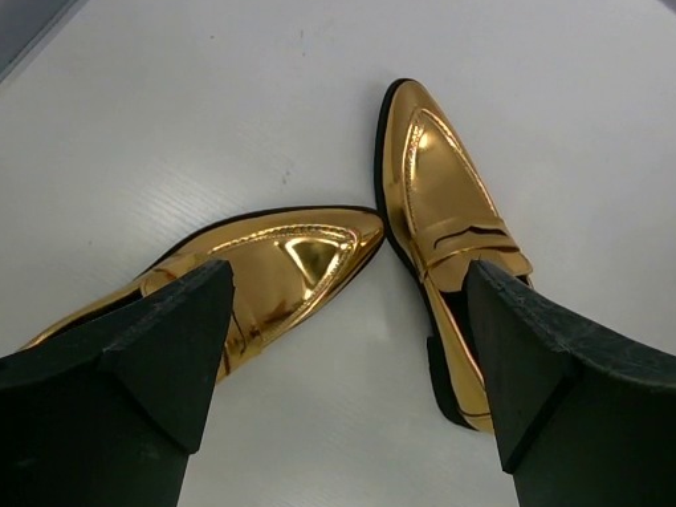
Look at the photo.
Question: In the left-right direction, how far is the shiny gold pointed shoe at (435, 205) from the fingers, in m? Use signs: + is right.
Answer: +0.057

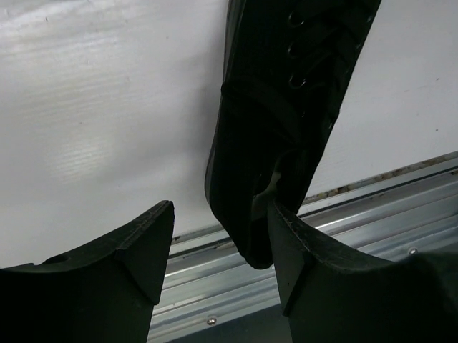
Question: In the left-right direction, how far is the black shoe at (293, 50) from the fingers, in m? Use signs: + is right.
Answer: +0.041

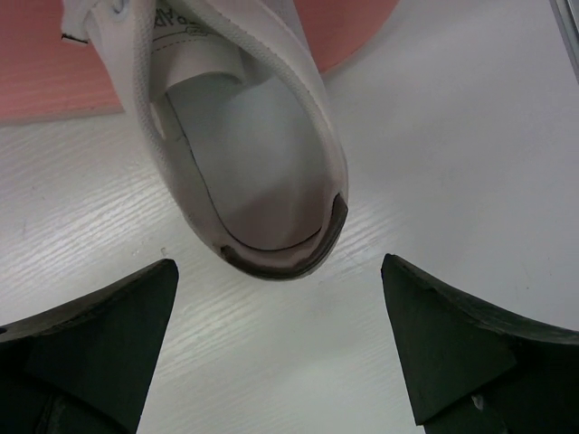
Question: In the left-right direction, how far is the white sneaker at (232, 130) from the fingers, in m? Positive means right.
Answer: -0.029

